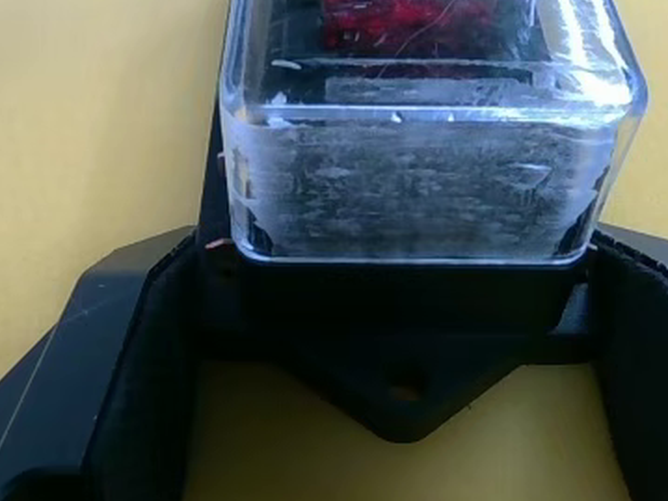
> Find the depth of the point at <497, 164>. Roughly is fine.
7 centimeters.
> What depth does the camera see the point at <384, 172> at? Roughly is fine.
7 centimeters.
> nearer the camera? the point at <484, 114> or the point at <149, 27>
The point at <484, 114>.
> Checking: how far is the point at <594, 94> from my camera right now? Roughly is fine.
7 centimeters.
> Is the point at <309, 183> at less than 10 centimeters from the camera? (yes/no)
Yes.
